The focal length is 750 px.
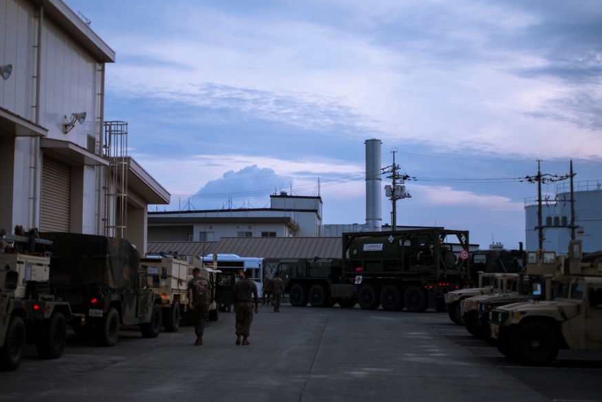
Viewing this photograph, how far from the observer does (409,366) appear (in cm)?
1371

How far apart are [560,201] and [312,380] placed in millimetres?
55014

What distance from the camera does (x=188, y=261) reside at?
84.6 ft

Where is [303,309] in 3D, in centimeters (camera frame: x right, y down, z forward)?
(11, 514, 3569)

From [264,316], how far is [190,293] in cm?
1198

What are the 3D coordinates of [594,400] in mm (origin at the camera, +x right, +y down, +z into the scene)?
(4043, 2751, 10436)

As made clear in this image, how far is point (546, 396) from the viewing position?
34.9 feet

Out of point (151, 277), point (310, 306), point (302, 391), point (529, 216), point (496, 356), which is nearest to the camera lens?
point (302, 391)

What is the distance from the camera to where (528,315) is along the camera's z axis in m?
14.1

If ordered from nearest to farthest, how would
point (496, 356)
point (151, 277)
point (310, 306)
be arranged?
point (496, 356), point (151, 277), point (310, 306)

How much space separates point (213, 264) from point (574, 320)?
19014mm

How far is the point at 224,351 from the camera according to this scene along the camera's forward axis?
50.9ft

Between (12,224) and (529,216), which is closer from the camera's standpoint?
(12,224)

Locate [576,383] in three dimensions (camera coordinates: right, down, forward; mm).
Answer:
(4415, 2920, 12159)

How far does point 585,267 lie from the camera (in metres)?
16.2

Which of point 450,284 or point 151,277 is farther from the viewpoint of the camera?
point 450,284

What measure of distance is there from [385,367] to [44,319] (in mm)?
6063

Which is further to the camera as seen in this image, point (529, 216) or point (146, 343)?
point (529, 216)

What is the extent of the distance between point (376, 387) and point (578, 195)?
55776 mm

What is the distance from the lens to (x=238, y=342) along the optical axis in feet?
55.4

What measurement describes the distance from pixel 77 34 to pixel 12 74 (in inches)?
198

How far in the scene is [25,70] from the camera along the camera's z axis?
2107 centimetres

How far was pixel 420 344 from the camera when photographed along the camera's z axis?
18.1 metres
